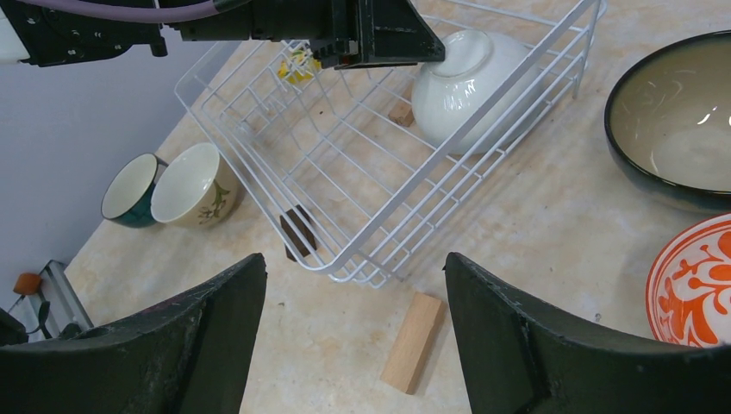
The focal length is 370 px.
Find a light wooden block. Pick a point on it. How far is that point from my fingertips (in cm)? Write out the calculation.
Where the fingertips would meet: pixel (355, 261), depth ≈ 14.9 cm
Light wooden block: pixel (409, 351), depth ≈ 28.9 cm
Forward = object depth − fingertip depth = 28.9 − 14.9 = 14.0 cm
Right of the fingertips ≈ 3.8 cm
Down from the fingertips ≈ 9.0 cm
Total distance = √(forward² + right² + down²) = √(14.0² + 3.8² + 9.0²) = 17.1 cm
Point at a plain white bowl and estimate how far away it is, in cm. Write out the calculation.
Location: (202, 174)
Edges: (154, 218), (229, 166)
Size in pixels = √((229 − 154)² + (218 − 166)²) = 91 px
Actual size ≈ 11.3 cm
Depth = focal length × actual size ÷ size in pixels = 370 × 11.3 ÷ 91 = 45.9 cm
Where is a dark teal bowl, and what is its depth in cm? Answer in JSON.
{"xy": [128, 196], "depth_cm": 54.0}
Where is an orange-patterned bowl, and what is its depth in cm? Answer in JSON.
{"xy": [689, 280], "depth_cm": 21.9}
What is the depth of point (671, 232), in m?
0.26
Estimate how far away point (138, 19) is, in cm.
21.6
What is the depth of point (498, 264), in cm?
30.4
